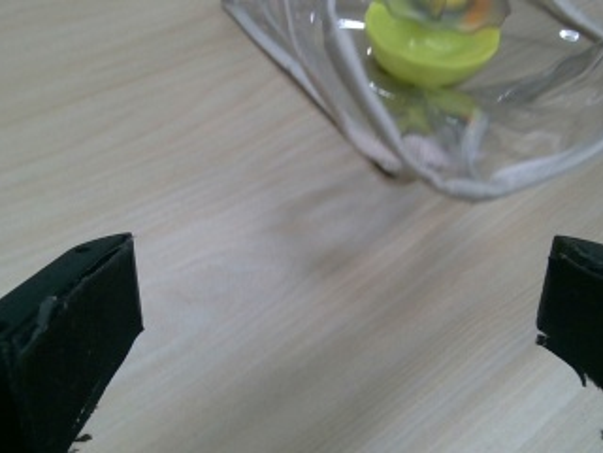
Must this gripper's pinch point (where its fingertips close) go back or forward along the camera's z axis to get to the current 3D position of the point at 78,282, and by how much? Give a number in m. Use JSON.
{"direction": "back", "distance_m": 0.042}

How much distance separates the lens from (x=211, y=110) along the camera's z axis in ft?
0.876

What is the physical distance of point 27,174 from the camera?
23.2cm

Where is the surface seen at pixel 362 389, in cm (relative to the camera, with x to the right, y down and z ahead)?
(2.8, 7.5, 18.7)

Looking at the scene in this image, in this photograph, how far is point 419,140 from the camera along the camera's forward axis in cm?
25.2

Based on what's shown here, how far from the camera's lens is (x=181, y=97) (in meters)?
0.271

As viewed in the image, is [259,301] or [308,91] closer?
[259,301]

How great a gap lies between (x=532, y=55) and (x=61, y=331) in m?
0.367

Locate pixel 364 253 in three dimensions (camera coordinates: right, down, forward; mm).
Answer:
(34, 15, 222)

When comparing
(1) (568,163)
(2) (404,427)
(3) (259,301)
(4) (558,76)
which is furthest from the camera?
(4) (558,76)

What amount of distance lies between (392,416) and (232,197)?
0.139m

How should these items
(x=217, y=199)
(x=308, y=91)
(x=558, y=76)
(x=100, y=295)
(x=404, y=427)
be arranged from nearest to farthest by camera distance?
(x=100, y=295) < (x=404, y=427) < (x=217, y=199) < (x=308, y=91) < (x=558, y=76)

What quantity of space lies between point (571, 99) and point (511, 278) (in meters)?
0.162

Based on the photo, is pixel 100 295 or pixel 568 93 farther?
pixel 568 93

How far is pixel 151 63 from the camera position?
28.6cm

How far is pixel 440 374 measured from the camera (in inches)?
7.59

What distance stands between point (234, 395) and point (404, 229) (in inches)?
4.92

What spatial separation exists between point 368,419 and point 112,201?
6.88 inches

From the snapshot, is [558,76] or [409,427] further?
[558,76]

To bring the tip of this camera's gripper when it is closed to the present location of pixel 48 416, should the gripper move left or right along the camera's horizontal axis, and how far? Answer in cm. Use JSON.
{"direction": "left", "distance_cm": 4.8}

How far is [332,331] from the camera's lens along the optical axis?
200 mm

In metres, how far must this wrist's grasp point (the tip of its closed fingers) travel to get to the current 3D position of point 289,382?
0.098

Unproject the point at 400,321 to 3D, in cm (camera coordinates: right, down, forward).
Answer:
(4.9, 4.8, 20.4)

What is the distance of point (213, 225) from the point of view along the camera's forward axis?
224 mm

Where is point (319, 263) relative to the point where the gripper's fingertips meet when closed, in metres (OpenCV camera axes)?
(0.000, 0.012, 0.104)

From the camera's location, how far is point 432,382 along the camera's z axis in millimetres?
191

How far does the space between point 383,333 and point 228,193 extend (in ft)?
0.374
